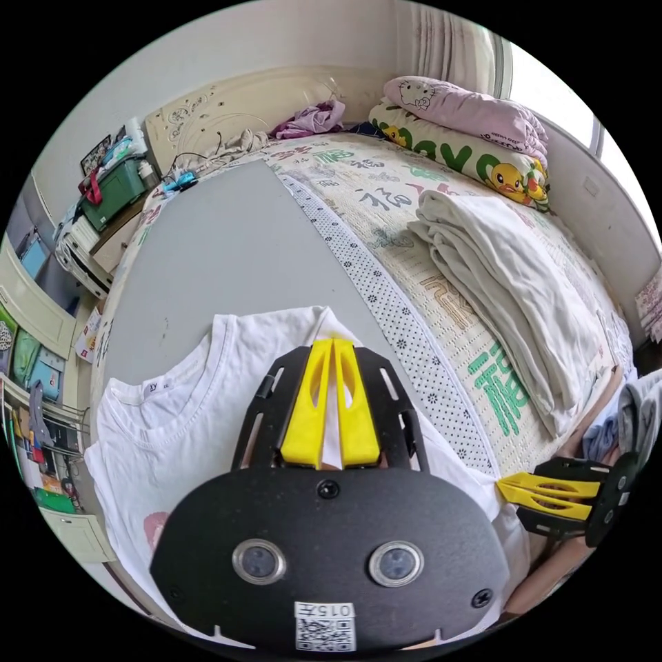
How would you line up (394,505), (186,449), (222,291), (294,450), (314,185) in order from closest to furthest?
(394,505) < (294,450) < (186,449) < (222,291) < (314,185)

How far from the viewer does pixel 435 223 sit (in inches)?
8.60

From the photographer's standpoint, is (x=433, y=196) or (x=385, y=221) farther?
(x=385, y=221)

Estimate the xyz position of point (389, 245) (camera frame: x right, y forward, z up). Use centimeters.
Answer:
(7.8, 24.5, 12.8)

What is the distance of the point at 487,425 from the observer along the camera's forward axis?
141mm

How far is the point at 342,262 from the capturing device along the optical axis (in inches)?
8.96

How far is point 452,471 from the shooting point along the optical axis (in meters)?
0.12

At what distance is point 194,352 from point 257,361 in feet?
0.27

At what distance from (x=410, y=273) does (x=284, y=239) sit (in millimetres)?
180

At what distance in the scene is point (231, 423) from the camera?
14.7 cm

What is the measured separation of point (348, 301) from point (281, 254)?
118 millimetres

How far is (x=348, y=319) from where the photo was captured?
0.19m

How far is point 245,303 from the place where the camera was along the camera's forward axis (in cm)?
20.3

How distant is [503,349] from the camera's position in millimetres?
173

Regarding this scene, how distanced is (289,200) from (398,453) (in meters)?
0.41

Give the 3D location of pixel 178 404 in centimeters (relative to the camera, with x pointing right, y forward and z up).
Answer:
(-15.8, 15.3, -6.9)

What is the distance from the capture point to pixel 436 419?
146 millimetres

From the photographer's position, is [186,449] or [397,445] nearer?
[397,445]

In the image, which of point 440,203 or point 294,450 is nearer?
point 294,450

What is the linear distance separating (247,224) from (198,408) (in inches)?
11.64

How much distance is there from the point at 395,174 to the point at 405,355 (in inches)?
20.04

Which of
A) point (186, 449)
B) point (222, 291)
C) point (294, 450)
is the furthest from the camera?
point (222, 291)

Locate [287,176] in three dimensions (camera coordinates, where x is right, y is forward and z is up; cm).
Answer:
(-12.1, 39.9, 42.4)
